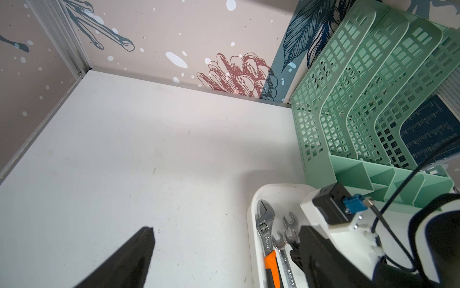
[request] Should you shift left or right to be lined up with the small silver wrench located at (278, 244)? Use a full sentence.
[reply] Relative to my fingers, the small silver wrench located at (278, 244) is on my right.
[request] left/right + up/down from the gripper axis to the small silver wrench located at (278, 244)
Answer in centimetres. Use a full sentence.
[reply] The alignment correction needed for the small silver wrench located at (278, 244) in gripper coordinates is 10.0 cm right and 22.3 cm down.
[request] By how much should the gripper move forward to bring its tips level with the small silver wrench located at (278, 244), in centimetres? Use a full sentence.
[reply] To be level with the small silver wrench located at (278, 244), the gripper must still advance 13.3 cm.
